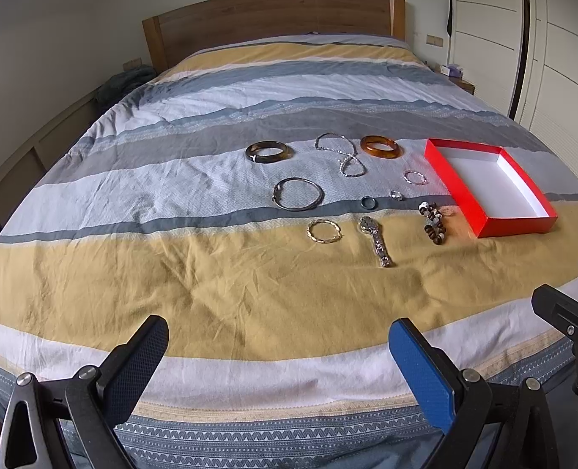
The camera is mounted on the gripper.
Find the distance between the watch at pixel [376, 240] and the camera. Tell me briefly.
29.5 cm.
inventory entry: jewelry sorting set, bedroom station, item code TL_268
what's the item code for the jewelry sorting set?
the item code is TL_268.
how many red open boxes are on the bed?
just one
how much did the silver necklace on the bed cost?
i can't tell its price from a photo.
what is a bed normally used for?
it's normally used for sleeping or resting on.
